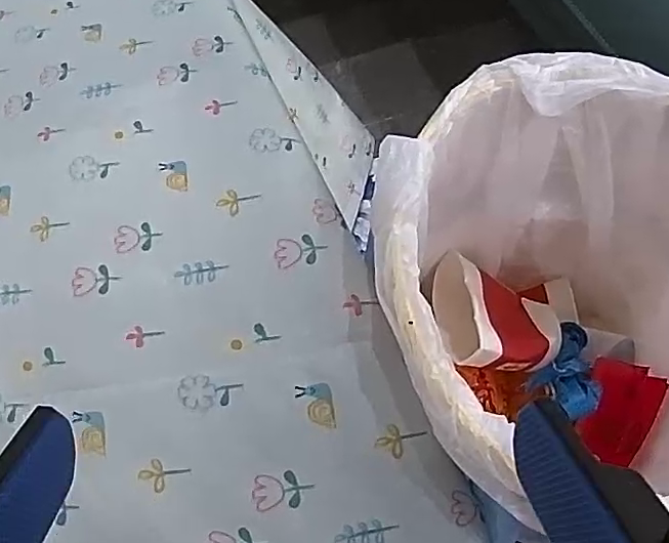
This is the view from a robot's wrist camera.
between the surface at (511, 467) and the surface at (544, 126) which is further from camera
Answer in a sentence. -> The surface at (544, 126), it's more distant.
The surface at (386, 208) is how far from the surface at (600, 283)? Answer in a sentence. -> It's about 10.0in.
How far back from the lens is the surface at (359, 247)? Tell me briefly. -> Roughly 11.6in from the viewpoint.
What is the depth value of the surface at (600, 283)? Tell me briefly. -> Estimated at 17.5in.
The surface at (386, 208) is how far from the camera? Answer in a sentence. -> I'd say 10.5in.
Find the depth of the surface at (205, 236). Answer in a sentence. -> The surface at (205, 236) sits about 11.7in away.
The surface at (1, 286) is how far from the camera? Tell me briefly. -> Close to 11.0in.
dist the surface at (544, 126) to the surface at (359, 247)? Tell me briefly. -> ~5.3in
